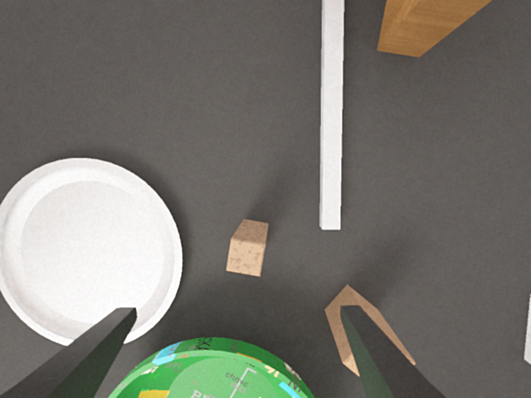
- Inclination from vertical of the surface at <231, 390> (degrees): 90°
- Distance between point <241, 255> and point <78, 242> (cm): 14 centimetres
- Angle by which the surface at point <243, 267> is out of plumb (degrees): 89°
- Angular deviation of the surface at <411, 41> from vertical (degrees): 0°
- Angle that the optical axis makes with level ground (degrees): 84°
